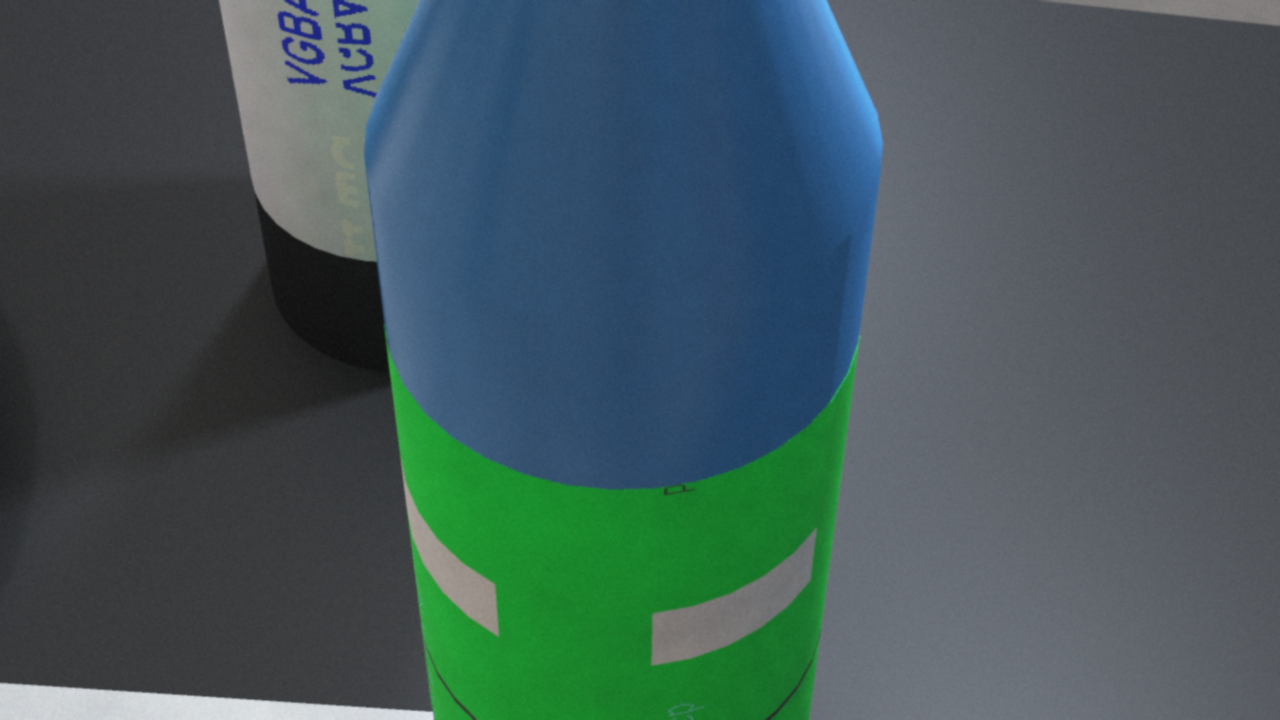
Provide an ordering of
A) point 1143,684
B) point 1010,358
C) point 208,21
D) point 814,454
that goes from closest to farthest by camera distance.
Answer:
point 814,454
point 1143,684
point 1010,358
point 208,21

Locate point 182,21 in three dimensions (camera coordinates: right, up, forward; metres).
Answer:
(-0.138, 0.102, 0.610)

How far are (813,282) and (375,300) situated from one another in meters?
0.232

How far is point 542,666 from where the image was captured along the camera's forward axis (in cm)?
33.7

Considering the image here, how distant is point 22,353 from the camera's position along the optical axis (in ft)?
1.701

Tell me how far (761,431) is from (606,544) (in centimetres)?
3.1

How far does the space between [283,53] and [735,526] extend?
187mm

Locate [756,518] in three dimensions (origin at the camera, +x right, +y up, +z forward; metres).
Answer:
(0.018, -0.025, 0.313)

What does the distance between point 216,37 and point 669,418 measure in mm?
359

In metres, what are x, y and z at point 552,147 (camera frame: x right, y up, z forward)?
(-0.011, 0.028, 0.263)

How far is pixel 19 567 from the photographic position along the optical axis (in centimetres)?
47.3

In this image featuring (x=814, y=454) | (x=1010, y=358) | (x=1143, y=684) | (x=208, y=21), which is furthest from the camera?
(x=208, y=21)

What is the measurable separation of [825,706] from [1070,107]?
0.220 meters

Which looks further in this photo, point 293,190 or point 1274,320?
point 1274,320

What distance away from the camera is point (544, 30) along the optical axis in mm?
257

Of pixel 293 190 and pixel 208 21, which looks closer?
pixel 293 190

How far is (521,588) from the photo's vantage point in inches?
12.69

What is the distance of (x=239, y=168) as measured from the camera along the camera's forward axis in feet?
1.857

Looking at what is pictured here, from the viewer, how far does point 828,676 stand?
0.455 metres

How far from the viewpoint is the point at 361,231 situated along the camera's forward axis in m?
0.479

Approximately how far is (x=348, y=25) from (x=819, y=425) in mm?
172

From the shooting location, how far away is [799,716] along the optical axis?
382 millimetres

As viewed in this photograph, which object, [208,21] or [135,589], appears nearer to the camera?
[135,589]
